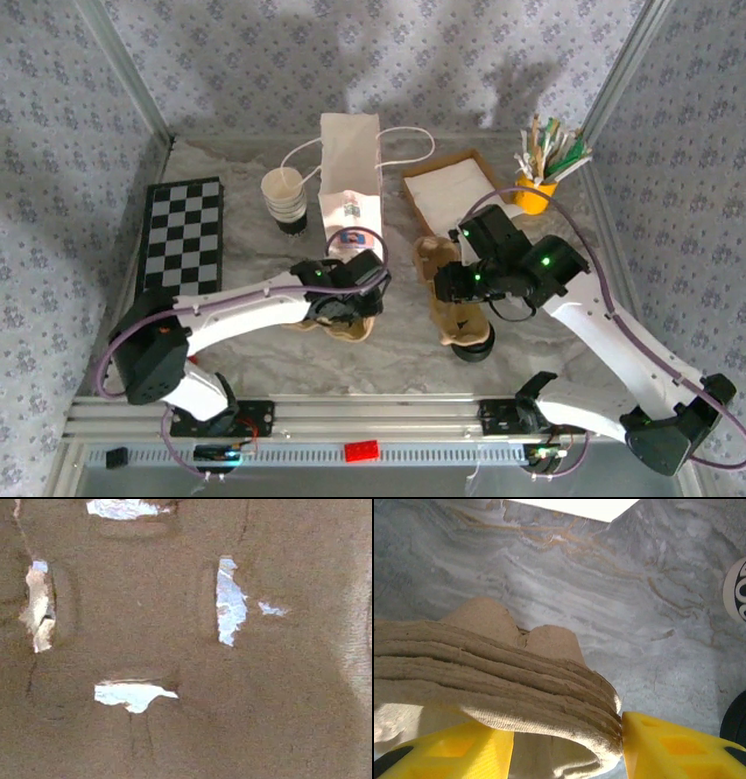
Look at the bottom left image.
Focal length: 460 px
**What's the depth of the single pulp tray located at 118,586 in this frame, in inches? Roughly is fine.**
4 in

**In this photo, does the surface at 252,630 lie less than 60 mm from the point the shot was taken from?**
No

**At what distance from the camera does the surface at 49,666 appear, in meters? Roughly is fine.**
0.10 m

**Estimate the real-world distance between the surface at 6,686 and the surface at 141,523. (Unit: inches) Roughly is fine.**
2 in

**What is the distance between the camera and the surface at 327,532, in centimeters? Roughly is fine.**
9 cm

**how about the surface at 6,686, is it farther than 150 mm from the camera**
No

